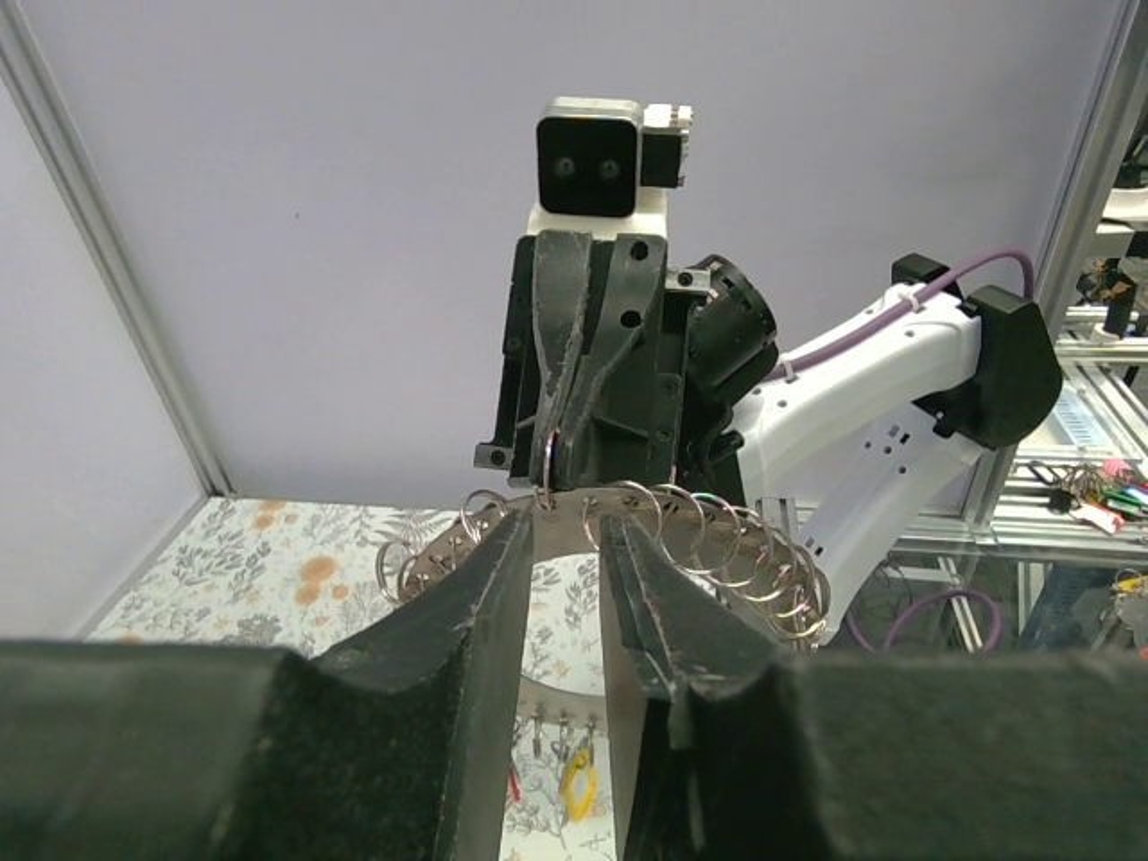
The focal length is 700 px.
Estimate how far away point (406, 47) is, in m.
0.651
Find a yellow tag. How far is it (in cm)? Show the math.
Position in the image: (580, 779)
Opposite edges: (578, 748), (578, 820)
Span in pixels = 820 − 748 = 72 px
Physical span ≈ 5.9 cm
Distance from the camera = focal length × physical span ÷ span in pixels = 700 × 5.9 ÷ 72 = 57.4 cm
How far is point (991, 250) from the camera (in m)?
0.672
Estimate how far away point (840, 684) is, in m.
0.033
